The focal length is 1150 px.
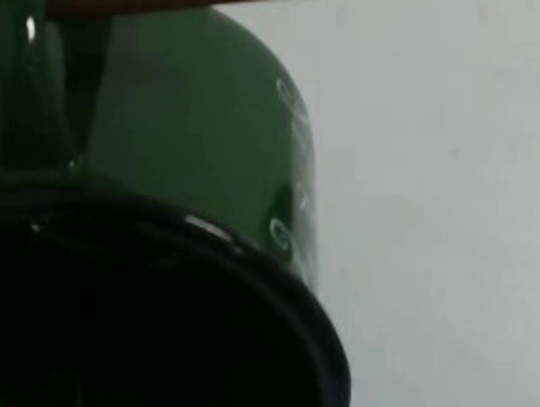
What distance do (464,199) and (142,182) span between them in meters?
0.24

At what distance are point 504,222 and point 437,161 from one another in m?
0.03

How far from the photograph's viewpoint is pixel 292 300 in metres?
0.19

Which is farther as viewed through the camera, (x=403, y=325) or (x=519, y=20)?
(x=519, y=20)

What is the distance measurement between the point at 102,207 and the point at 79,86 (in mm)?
28

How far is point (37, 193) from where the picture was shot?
18.0cm

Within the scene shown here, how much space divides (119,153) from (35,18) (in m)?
0.03

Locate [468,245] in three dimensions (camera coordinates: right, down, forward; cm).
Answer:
(6.6, 1.4, 39.8)

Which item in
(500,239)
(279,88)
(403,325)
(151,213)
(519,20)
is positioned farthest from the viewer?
(519,20)

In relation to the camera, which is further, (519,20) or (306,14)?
(519,20)

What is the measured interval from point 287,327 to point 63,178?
0.148ft

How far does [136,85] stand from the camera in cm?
20.5

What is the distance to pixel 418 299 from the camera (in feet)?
1.22

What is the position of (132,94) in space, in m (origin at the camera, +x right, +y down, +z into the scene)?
(-0.024, -0.019, 0.202)

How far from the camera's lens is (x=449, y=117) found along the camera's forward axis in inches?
17.15

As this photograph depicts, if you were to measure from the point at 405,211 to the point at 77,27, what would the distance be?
206 mm

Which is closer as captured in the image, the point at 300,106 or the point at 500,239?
the point at 300,106

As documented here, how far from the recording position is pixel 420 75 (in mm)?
444

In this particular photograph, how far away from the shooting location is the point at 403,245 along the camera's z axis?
38.5 cm

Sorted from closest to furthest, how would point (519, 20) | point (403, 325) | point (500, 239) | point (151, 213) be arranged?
point (151, 213), point (403, 325), point (500, 239), point (519, 20)

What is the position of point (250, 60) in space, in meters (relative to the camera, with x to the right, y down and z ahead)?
(-0.004, -0.028, 0.232)

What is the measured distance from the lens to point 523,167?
434mm

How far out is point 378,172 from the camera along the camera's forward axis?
40.2 cm
